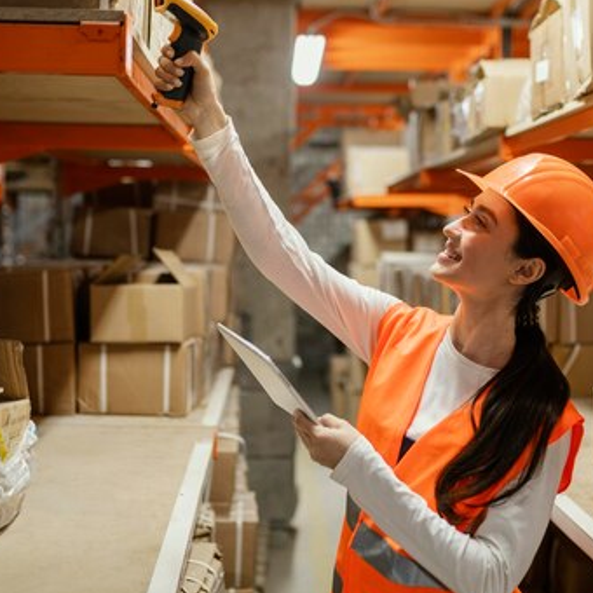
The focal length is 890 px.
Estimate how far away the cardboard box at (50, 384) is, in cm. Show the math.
Endpoints: (50, 343), (50, 416)
Physical size ≈ 27.9 cm
Apparent size = 416 − 343 = 73 px
Depth = focal length × physical size / apparent size = 890 × 27.9 / 73 = 340.2 cm
